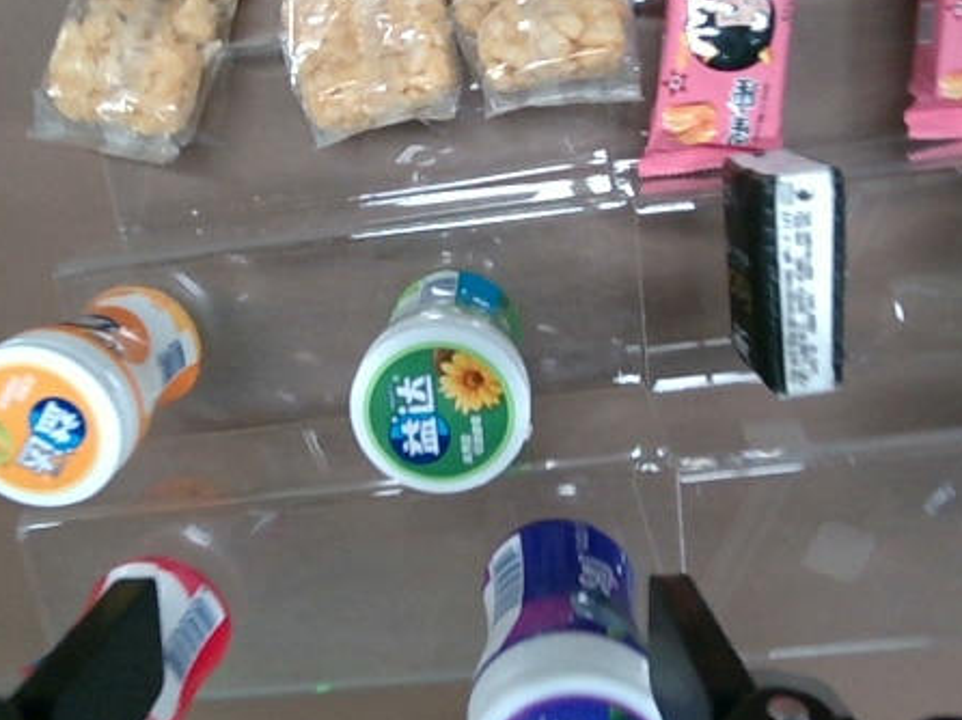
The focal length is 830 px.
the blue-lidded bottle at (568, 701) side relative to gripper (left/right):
right
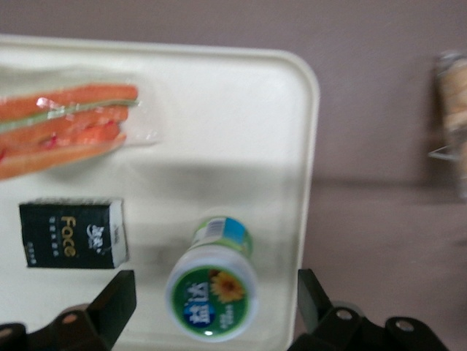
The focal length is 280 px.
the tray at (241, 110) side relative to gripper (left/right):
right
